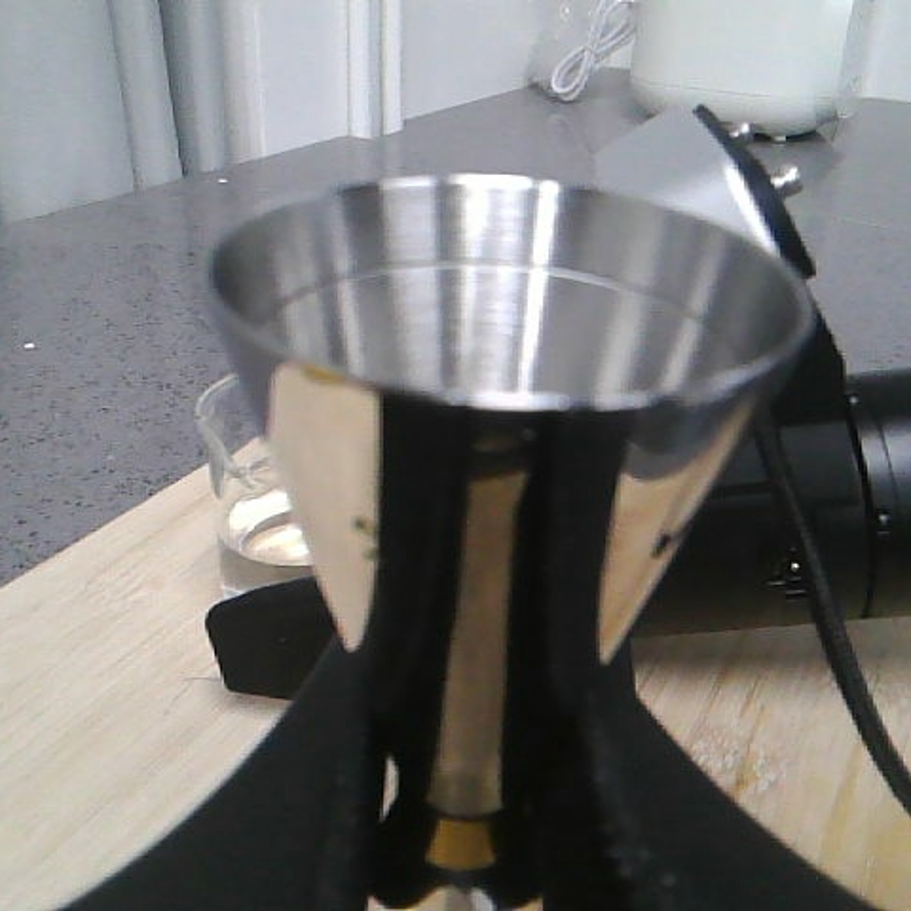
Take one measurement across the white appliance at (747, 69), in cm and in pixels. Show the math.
Real size ≈ 21.2 cm
Edges: (631, 69), (860, 69)
Apparent size = 860 − 631 = 229 px
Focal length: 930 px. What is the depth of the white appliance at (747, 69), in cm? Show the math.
Depth = focal length × real size ÷ apparent size = 930 × 21.2 ÷ 229 = 86.1 cm
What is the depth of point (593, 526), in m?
0.07
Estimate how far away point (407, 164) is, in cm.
75.5
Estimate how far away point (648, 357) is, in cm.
10.2
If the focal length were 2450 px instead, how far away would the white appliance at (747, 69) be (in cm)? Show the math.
Depth = focal length × real size ÷ apparent size = 2450 × 21.2 ÷ 229 = 226.8 cm
